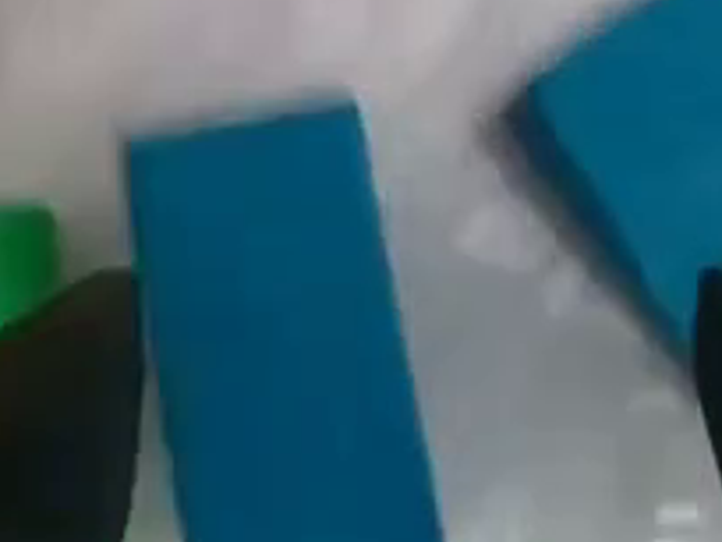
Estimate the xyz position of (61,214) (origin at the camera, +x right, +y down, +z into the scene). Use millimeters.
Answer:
(-45, -9, 169)

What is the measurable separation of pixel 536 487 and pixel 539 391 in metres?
0.013

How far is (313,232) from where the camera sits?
13.6 centimetres

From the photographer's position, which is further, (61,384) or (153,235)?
(153,235)

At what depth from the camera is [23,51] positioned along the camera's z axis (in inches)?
6.65

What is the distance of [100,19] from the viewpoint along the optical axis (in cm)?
16.9

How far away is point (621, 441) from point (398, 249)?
0.138ft

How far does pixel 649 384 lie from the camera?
171mm

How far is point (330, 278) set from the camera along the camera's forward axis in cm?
13.6

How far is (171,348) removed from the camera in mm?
134

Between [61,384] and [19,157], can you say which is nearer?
[61,384]

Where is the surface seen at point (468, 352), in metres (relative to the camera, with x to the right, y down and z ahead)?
(0.015, 0.011, 0.170)

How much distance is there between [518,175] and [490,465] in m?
0.042

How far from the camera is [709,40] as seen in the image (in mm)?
148

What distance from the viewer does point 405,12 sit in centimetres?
17.0

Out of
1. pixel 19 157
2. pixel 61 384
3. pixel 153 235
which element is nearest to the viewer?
pixel 61 384

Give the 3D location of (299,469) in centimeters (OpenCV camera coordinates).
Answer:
(-0.7, 2.2, 13.6)

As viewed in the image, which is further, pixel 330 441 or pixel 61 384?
pixel 330 441

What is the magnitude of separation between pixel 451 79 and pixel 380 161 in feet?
0.053

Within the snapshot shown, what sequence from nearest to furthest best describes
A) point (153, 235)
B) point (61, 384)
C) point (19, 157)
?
point (61, 384)
point (153, 235)
point (19, 157)

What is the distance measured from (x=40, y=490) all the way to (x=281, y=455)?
0.052 metres

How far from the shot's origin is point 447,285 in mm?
170
